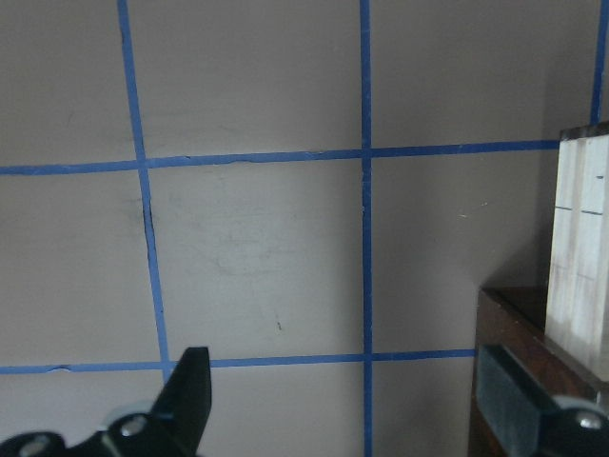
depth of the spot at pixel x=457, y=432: 54.9 centimeters.
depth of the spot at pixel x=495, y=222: 48.4 centimeters.
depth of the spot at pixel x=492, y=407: 12.6 centimeters.
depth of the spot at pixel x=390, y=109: 45.8 centimeters.
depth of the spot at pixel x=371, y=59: 44.7 centimeters.
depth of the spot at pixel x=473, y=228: 48.6 centimeters.
